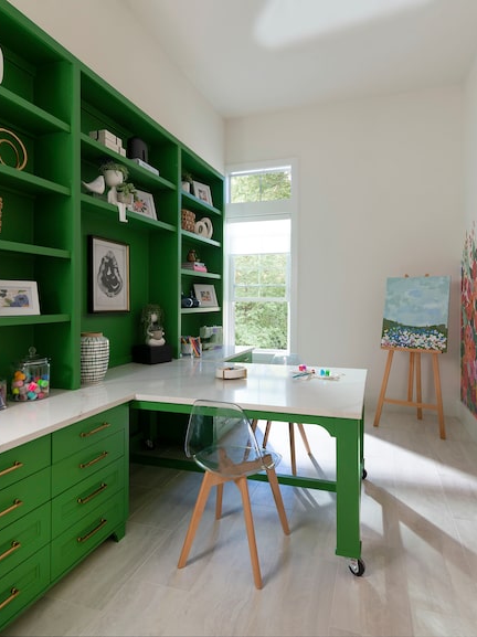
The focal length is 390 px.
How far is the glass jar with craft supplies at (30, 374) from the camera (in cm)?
186.0
